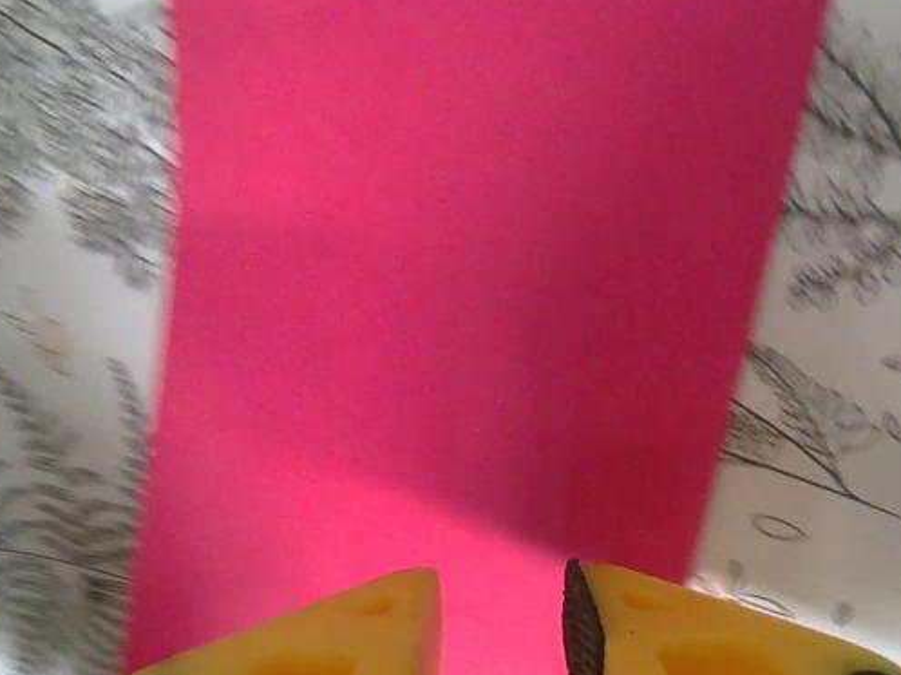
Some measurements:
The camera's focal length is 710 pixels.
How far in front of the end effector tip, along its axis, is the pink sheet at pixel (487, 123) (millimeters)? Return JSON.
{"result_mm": 30}

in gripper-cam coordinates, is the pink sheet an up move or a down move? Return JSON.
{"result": "up"}

